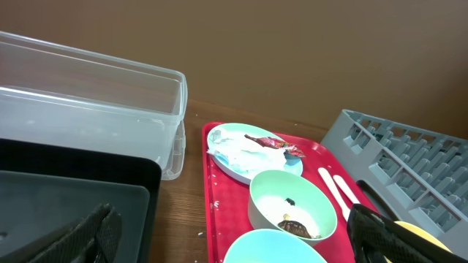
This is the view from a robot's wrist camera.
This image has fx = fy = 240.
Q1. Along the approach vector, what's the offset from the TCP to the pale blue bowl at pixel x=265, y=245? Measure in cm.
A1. About 10.8 cm along the axis.

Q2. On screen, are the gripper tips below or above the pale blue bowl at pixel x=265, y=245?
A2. The gripper tips appear above the pale blue bowl at pixel x=265, y=245 in the shot.

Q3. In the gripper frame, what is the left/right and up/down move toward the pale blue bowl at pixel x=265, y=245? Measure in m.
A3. The in-plane displacement from the gripper axis to the pale blue bowl at pixel x=265, y=245 amounts to 0.035 m right and 0.154 m down.

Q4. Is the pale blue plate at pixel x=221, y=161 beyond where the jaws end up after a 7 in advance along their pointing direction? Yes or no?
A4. yes

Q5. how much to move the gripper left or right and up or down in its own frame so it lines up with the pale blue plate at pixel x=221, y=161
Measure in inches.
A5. Move the gripper 0.8 in left and 5.5 in down.

